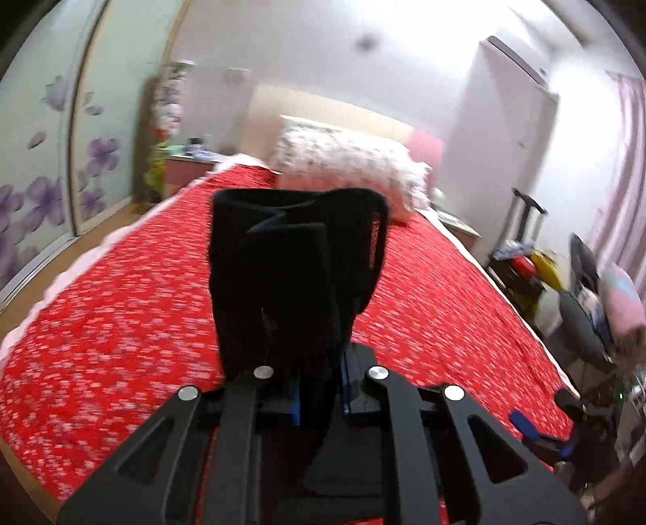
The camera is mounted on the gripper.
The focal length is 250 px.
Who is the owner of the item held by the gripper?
The photo cannot show that.

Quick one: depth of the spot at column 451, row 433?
4.9 cm

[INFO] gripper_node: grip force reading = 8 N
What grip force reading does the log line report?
The log line reports a grip force reading of 8 N.

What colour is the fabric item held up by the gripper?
Black.

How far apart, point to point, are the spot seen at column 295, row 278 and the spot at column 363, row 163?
111.8 cm

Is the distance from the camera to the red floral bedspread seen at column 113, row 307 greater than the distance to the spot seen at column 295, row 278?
yes

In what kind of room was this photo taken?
A bedroom.

